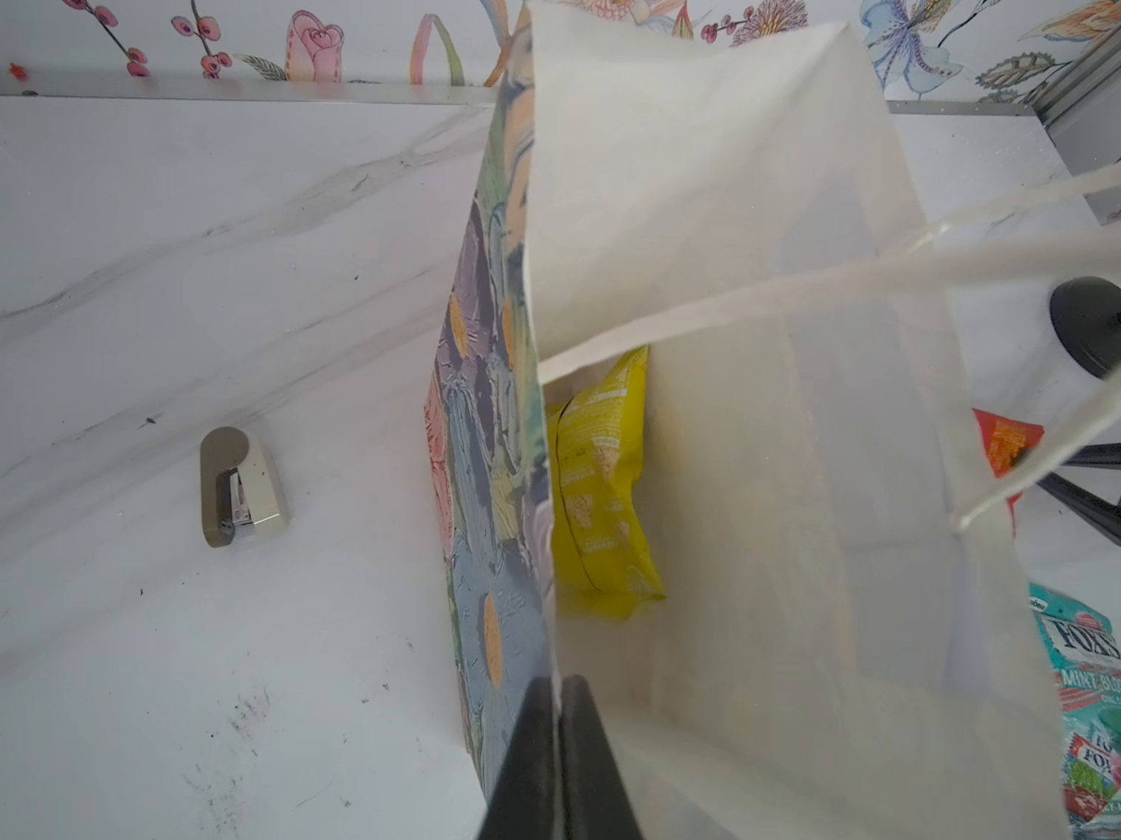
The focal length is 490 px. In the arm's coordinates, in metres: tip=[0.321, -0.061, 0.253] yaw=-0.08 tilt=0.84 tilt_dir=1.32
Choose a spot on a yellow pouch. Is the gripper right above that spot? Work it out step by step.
Yellow pouch: pixel (607, 578)
Spot straight below the gripper: (485, 649)
Gap right in the image ≈ 0.061 m
Gap up in the image ≈ 0.036 m
Image right, in the arm's axes = (cos(yaw), sin(yaw)) = (cos(-0.08), sin(-0.08)) = (0.997, -0.080)
Image up, in the arm's axes = (-sin(yaw), cos(yaw)) = (0.080, 0.997)
Move = gap right * image right + gap up * image up = 0.061 * (0.997, -0.080) + 0.036 * (0.080, 0.997) = (0.064, 0.031) m
New position = tip + move = (0.321, -0.061) + (0.064, 0.031) = (0.385, -0.030) m
Length of the move = sqrt(0.064^2 + 0.031^2) = 0.071 m
Lined up (within 0.02 m)? 0.071 >= 0.02, so no
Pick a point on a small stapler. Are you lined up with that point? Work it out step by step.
Small stapler: pixel (240, 492)
Spot straight below the gripper: (485, 649)
Gap right in the image ≈ -0.152 m
Gap up in the image ≈ 0.086 m
Image right, in the arm's axes = (cos(yaw), sin(yaw)) = (cos(-0.08), sin(-0.08)) = (0.997, -0.080)
Image up, in the arm's axes = (-sin(yaw), cos(yaw)) = (0.080, 0.997)
Move = gap right * image right + gap up * image up = -0.152 * (0.997, -0.080) + 0.086 * (0.080, 0.997) = (-0.145, 0.098) m
New position = tip + move = (0.321, -0.061) + (-0.145, 0.098) = (0.176, 0.037) m
Length of the move = sqrt((-0.145)^2 + 0.098^2) = 0.175 m
Lined up (within 0.02 m)? 0.175 >= 0.02, so no
